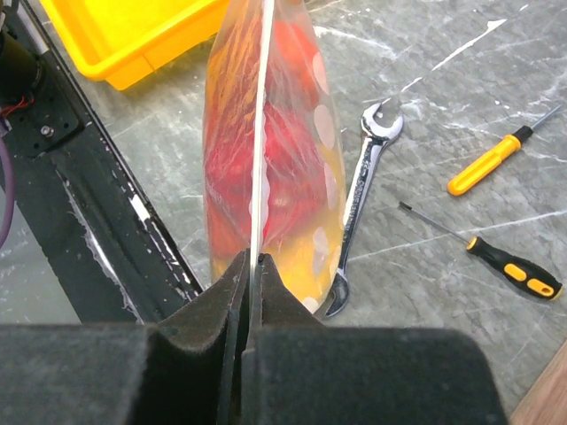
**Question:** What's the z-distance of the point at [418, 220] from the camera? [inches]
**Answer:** around 15.3 in

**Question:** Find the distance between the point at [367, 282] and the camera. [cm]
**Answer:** around 37.9 cm

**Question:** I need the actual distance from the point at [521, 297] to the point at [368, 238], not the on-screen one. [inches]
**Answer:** around 6.0 in

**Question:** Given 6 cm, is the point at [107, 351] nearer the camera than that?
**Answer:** yes

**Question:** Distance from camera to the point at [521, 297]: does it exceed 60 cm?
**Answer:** no

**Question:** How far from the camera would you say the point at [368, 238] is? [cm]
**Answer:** around 38.7 cm

